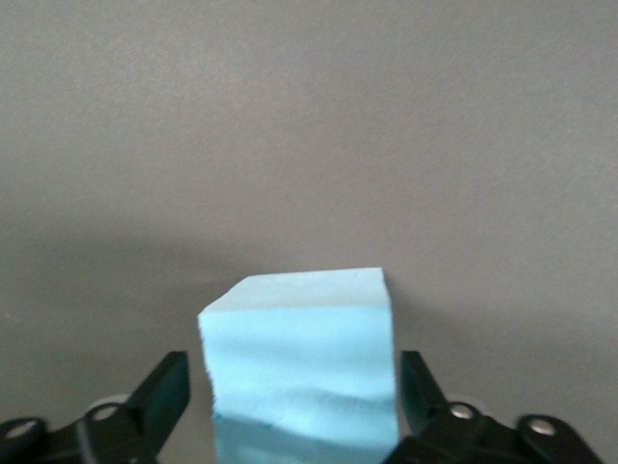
(1) Tell me if the spot at (592, 31) is nearer to the camera than 70 millimetres.
Solution: No.
(2) How far is the block from where the picture was taken? If something is missing from the image, reply 'not visible'.
Solution: Roughly 120 millimetres from the viewpoint.
(3) I'd like the distance from the camera to the spot at (268, 296).
Solution: The camera is 137 millimetres from the spot at (268, 296).
